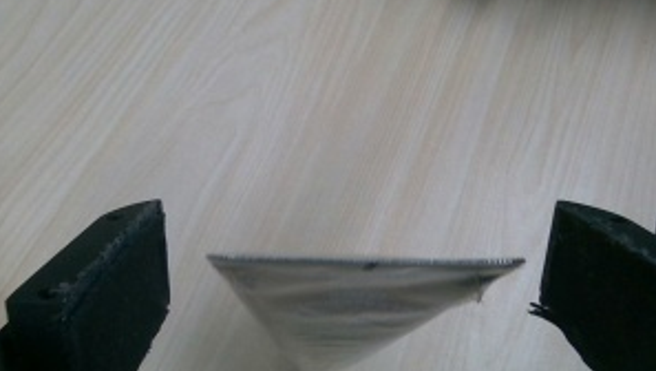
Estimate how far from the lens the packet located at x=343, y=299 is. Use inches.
4in
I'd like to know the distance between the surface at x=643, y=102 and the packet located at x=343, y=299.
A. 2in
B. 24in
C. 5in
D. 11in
D.
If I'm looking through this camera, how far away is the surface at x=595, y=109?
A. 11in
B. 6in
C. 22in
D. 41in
A.
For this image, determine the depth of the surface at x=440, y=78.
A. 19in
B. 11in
B.
